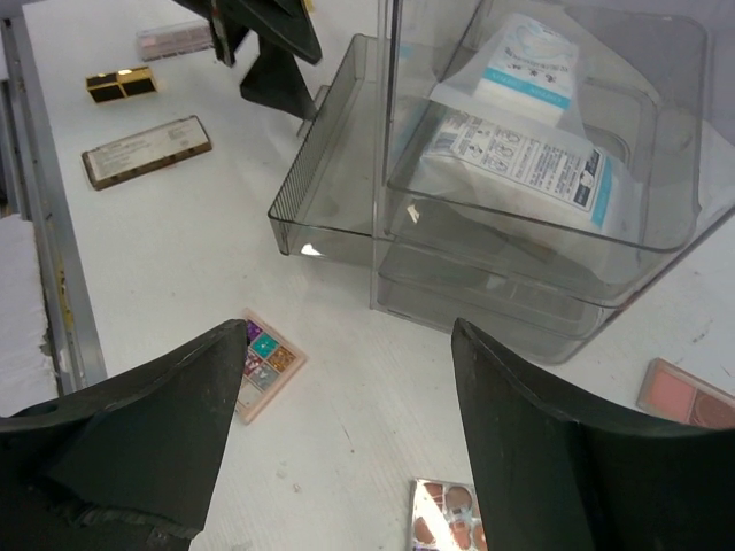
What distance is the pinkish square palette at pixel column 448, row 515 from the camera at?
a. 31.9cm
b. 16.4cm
a.

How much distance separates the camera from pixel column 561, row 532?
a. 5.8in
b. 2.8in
b.

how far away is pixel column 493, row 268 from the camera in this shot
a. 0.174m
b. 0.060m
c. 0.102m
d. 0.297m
d.

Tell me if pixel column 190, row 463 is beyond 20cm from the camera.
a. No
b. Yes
a.

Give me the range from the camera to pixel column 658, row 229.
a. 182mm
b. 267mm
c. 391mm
b.

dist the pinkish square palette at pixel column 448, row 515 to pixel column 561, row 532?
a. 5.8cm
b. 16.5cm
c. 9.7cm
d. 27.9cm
d.

